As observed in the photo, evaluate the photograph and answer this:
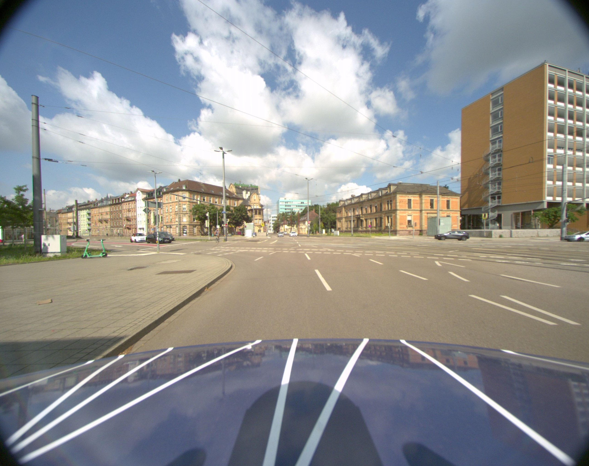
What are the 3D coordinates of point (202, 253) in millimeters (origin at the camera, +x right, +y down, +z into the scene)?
(-7637, 1718, 17345)

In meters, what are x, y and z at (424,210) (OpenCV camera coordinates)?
(32.92, -5.55, 52.42)

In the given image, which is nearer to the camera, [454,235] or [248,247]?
[248,247]

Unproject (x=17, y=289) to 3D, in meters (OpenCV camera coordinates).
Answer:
(-8.54, 1.73, 6.48)

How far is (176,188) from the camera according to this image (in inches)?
2924

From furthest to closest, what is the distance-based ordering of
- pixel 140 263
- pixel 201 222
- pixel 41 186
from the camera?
pixel 201 222 → pixel 41 186 → pixel 140 263

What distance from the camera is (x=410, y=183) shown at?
5580 centimetres

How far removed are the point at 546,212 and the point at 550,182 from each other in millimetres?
8562

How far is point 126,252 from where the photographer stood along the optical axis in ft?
61.0

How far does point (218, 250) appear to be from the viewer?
63.9 feet

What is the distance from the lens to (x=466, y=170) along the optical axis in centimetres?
6222

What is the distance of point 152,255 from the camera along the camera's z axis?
16310 millimetres

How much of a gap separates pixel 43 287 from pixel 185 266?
4.44m

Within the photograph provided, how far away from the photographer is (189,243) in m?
29.5

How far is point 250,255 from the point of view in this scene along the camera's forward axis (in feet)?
50.1

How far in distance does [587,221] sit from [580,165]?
17.3 m

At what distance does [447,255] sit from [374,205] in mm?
51679

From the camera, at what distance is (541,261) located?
10.3 metres

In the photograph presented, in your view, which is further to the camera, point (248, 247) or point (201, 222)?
point (201, 222)

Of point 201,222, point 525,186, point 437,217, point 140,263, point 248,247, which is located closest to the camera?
point 140,263

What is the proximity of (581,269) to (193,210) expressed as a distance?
7269 cm

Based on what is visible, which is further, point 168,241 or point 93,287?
point 168,241

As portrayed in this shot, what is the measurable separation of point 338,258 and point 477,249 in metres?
12.4
